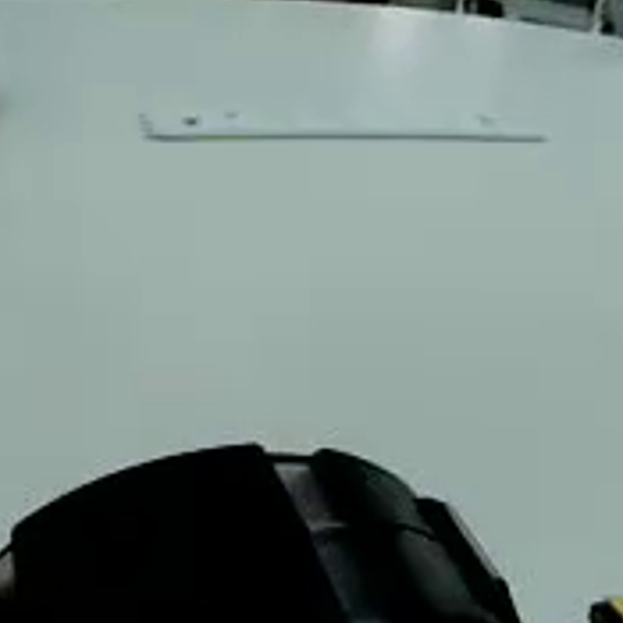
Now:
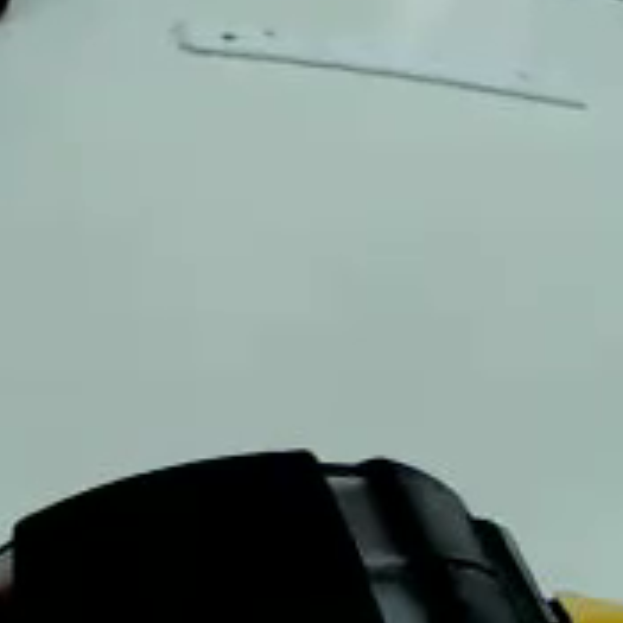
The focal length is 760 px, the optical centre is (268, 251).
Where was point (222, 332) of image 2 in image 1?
[219, 396]
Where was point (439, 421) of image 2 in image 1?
[438, 453]
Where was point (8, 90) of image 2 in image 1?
out of view
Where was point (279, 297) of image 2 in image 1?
[271, 357]
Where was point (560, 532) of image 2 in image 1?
[570, 541]
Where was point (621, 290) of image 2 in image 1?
[608, 306]
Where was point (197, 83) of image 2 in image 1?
[174, 168]
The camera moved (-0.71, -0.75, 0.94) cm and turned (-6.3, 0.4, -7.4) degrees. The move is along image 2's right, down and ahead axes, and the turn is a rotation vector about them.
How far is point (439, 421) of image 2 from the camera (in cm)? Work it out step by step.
Match in image 1: (438, 453)
Lens distortion: too large to triangulate
Depth: about 21.3 cm
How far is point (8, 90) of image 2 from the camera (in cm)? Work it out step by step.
Match in image 1: out of view, so can't triangulate
Depth: about 33.8 cm
